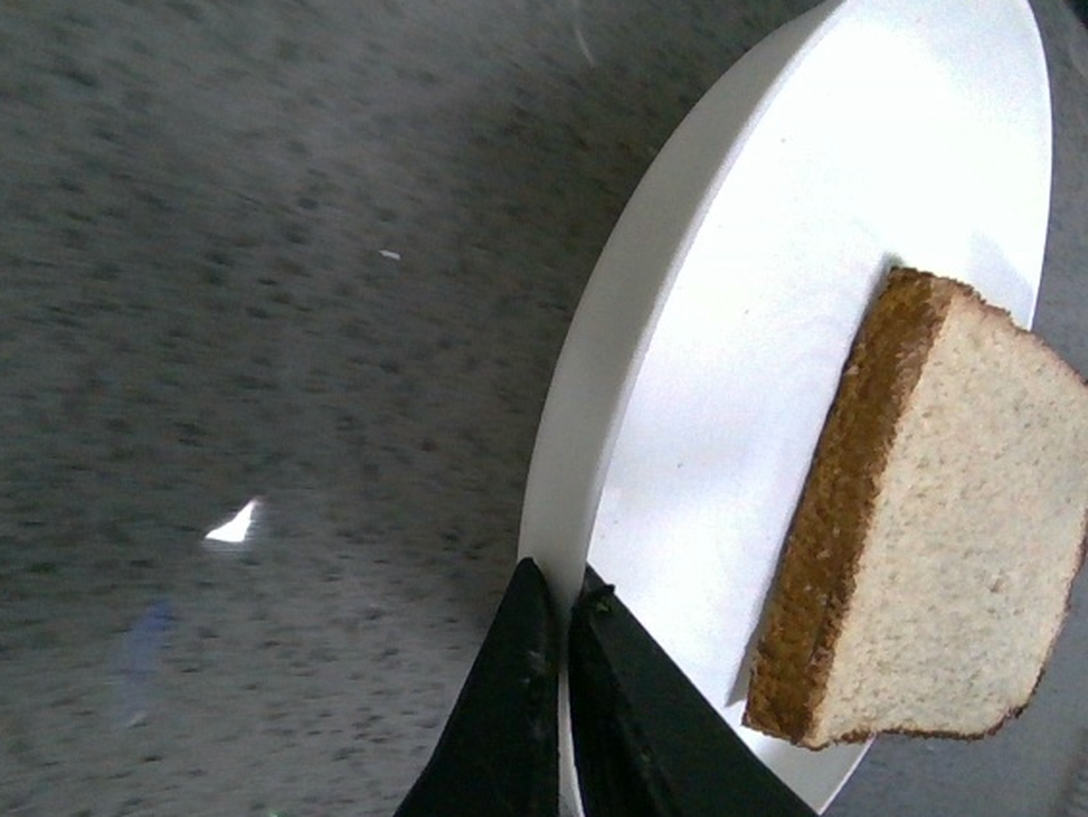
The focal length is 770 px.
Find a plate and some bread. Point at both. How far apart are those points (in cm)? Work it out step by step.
Plate: at (721, 363), depth ~ 14.5 cm
Bread: at (936, 532), depth ~ 16.8 cm
Difference across the image ~ 6.5 cm
Depth difference = 16.8 - 14.5 = 2.3 cm
Total distance = sqrt(difference across the image**2 + depth difference**2) = sqrt(6.5**2 + 2.3**2) = 6.9 cm
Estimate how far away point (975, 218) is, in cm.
17.8
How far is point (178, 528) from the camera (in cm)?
12.1
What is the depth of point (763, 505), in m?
0.165
